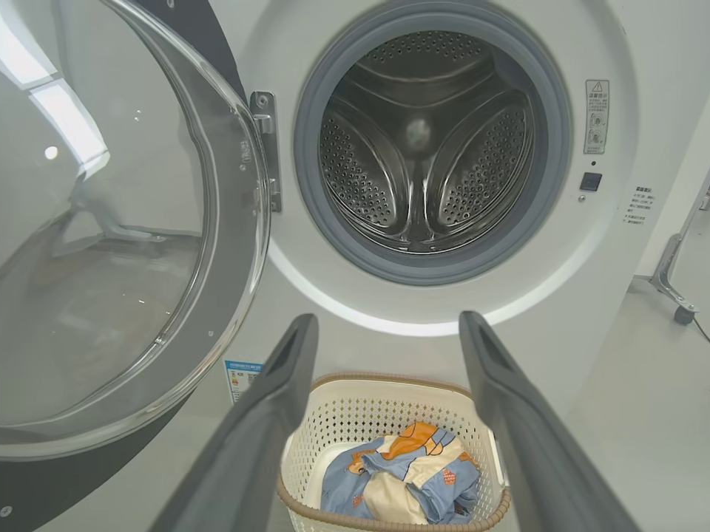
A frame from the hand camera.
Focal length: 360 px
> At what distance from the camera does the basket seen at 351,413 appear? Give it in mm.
Somewhere near 574 millimeters.
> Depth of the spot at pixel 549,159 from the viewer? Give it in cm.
Approximately 41.9 centimeters.
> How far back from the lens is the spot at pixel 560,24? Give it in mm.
It's about 359 millimeters away.
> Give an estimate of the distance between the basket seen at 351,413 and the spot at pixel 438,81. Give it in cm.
Approximately 48.4 centimeters.
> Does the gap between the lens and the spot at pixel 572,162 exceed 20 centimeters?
Yes
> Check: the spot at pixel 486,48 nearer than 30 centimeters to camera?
No
